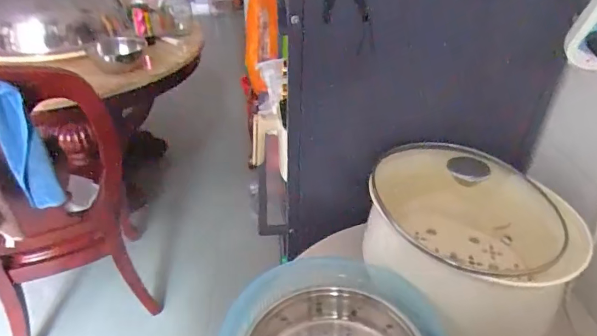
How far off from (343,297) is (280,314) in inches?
3.50

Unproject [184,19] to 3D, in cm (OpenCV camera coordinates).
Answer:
(-60.3, -78.4, 213.5)

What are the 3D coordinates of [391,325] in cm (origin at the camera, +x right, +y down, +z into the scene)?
(12.6, 21.3, 56.1)

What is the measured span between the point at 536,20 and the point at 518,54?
6.4cm

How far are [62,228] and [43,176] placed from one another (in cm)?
25.7

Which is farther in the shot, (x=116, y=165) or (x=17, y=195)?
(x=116, y=165)

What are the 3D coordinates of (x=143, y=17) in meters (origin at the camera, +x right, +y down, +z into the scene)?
(-0.671, -0.651, 1.751)

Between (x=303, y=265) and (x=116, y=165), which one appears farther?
(x=116, y=165)

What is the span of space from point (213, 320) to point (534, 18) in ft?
5.736

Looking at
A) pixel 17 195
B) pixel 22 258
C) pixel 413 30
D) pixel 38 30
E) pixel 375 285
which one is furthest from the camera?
pixel 38 30

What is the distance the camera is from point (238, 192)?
2.048m

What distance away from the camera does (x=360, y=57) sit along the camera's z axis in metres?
0.652

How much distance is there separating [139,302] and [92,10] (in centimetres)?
115.8

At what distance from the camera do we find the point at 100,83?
58.27 inches

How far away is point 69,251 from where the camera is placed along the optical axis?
1.264 meters

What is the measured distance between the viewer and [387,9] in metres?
0.585

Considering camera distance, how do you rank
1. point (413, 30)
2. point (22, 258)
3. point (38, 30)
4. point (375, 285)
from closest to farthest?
point (375, 285)
point (413, 30)
point (22, 258)
point (38, 30)

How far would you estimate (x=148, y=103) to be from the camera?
1599mm

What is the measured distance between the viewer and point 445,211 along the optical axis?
642mm

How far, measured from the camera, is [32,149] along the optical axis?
2.972 ft

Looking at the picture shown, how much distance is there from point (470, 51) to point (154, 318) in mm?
1518

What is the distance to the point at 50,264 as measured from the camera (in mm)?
1260

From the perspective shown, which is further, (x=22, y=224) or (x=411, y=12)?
(x=22, y=224)
